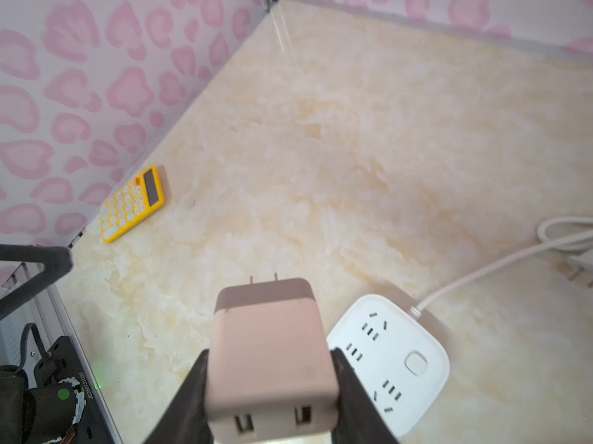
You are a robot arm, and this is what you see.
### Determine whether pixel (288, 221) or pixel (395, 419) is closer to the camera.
pixel (395, 419)

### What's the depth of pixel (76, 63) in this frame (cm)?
38.2 cm

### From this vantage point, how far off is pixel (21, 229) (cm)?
43.0 cm

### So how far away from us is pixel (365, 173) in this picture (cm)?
35.3 cm

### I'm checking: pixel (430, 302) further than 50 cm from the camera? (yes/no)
no

